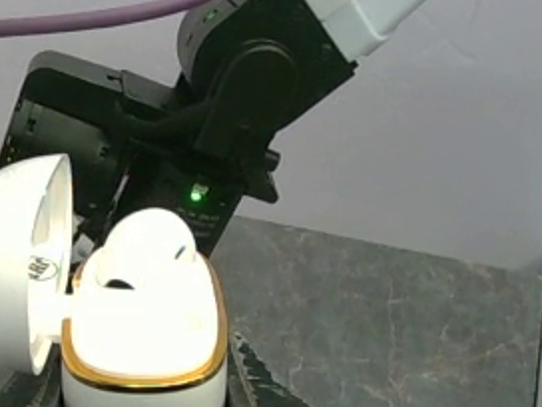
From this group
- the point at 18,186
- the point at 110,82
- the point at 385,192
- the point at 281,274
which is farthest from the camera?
the point at 385,192

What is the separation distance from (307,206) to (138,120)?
1.760 ft

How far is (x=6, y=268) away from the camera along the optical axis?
0.305ft

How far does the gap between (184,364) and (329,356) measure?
0.547 meters

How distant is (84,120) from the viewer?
348mm

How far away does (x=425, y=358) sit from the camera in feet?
2.093

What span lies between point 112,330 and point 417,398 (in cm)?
52.3

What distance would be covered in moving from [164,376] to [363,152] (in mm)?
750

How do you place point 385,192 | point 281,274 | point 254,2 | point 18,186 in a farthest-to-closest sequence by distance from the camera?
point 385,192
point 281,274
point 254,2
point 18,186

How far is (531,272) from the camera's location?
2.711ft

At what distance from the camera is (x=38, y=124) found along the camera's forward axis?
344 millimetres

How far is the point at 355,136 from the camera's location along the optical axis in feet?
2.721

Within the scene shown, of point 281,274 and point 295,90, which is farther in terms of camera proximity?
point 281,274

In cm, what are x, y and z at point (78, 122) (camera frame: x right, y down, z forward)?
(-8.7, -3.6, 34.7)

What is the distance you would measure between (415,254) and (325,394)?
25.4 cm

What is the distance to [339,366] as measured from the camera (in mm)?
619

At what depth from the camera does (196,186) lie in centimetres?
36.2

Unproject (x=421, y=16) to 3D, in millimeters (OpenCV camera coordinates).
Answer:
(137, -174, 769)

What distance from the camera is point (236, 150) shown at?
34.4 centimetres

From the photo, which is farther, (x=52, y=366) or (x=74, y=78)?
(x=74, y=78)

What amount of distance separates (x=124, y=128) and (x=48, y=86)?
0.039 m

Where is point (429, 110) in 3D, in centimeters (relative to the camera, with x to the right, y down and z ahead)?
(15.1, -8.9, 79.8)

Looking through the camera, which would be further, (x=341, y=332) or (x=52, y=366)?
(x=341, y=332)
